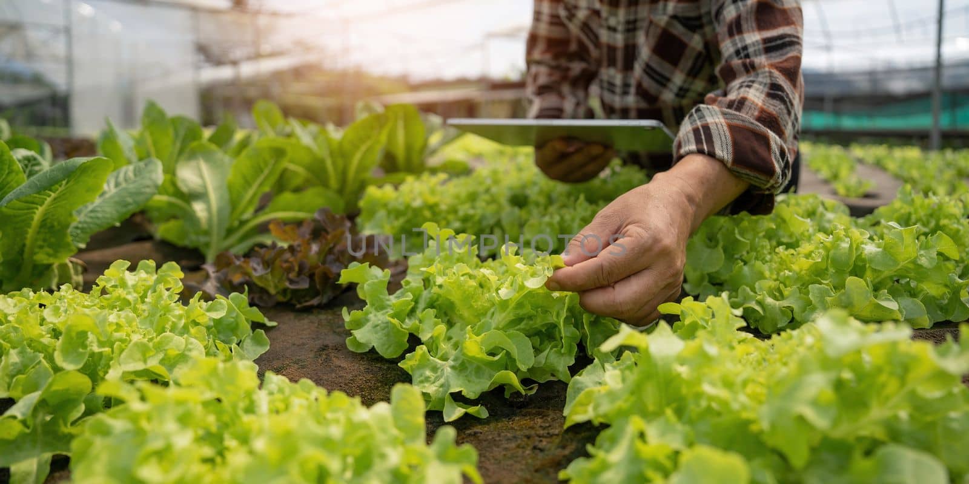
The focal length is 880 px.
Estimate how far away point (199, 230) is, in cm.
100.8
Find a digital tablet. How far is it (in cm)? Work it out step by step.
Location: (574, 130)
Opposite edges: (448, 124), (673, 138)
Size in the image = √((673 − 448)² + (138 − 124)²) = 225 px
Real size ≈ 24.0 cm
Depth = focal length × real size / size in the image = 880 × 24.0 / 225 = 93.9 cm
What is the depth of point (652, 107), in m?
1.071
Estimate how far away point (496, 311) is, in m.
0.654
